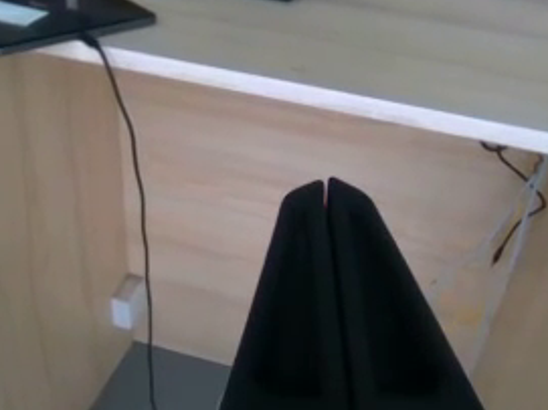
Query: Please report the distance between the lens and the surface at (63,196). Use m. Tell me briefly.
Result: 1.102 meters, roughly.
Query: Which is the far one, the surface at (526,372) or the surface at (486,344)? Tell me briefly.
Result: The surface at (486,344) lies farther out.
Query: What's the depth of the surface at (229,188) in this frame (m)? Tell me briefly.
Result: The camera is 1.239 meters from the surface at (229,188).
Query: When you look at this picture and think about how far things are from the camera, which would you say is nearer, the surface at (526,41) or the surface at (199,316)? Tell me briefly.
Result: The surface at (526,41), I think.
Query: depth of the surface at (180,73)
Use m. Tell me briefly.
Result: Approximately 0.586 meters.
